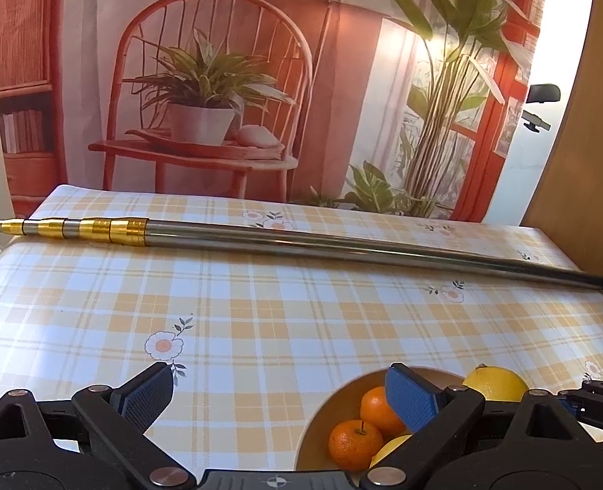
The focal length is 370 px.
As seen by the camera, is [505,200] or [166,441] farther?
[505,200]

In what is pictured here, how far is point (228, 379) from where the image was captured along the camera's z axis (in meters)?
0.261

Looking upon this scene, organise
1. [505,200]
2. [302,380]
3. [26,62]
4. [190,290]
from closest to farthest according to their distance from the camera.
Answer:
[302,380] < [190,290] < [26,62] < [505,200]

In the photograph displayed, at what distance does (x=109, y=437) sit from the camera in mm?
64

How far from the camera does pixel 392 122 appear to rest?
75.8cm

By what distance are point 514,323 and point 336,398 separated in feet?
0.924

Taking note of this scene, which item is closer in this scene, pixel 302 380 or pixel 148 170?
pixel 302 380

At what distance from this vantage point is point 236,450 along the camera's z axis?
0.700 feet

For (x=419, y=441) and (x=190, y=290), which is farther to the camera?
(x=190, y=290)

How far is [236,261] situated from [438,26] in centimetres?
64.7

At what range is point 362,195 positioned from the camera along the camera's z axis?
852 mm

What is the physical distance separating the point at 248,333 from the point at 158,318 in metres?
0.079

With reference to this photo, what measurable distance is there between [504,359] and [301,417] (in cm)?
23.1

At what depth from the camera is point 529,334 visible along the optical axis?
1.230 ft

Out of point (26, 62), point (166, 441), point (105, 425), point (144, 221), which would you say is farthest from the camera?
point (26, 62)

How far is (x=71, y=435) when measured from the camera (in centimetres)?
7.6

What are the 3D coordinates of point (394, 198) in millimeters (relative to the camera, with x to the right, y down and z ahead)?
(218, -111, 854)

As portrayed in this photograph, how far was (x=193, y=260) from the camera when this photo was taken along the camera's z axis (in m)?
0.374

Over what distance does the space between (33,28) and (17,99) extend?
0.568ft

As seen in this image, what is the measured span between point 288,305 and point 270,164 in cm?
51.0

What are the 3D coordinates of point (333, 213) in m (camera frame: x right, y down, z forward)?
(0.047, -0.046, 0.537)

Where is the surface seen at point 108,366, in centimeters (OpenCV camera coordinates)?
(-14.7, 9.0, 24.4)

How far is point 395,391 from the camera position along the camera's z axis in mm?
126
